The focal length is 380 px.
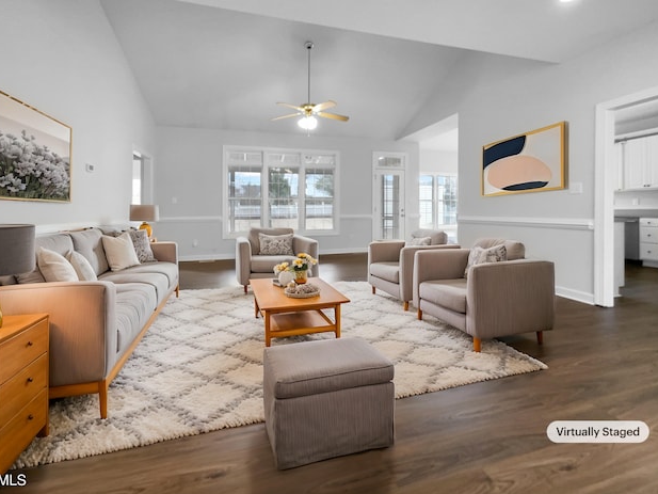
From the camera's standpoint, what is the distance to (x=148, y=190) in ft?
24.2

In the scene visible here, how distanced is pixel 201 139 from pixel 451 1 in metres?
5.95

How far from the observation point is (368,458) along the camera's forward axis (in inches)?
63.0

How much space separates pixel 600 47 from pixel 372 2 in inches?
103

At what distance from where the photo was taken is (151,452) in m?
1.65

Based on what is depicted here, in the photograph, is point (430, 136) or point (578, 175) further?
point (430, 136)

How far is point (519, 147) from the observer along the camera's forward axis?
507 centimetres

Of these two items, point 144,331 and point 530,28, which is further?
point 530,28

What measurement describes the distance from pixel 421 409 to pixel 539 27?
3.80m

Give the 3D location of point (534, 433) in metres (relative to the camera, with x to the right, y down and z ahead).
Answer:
(0.97, 0.88, 1.78)

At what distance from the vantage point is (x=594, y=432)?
1.78m

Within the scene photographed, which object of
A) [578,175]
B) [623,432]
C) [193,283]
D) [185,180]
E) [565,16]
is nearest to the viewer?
[623,432]

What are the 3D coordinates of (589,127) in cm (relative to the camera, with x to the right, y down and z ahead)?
(287, -132, 417)

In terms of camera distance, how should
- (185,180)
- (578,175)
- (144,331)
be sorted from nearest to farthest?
(144,331), (578,175), (185,180)

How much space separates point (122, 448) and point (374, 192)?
809 centimetres

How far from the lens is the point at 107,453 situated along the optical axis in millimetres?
1632

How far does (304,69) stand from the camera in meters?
6.39

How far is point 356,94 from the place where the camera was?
724 centimetres

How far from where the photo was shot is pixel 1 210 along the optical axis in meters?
2.76

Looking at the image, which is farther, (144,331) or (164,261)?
(164,261)

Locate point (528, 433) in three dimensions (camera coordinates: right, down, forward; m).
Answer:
(0.94, 0.88, 1.78)

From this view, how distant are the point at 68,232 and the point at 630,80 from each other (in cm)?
558

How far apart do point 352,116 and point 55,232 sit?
6013mm
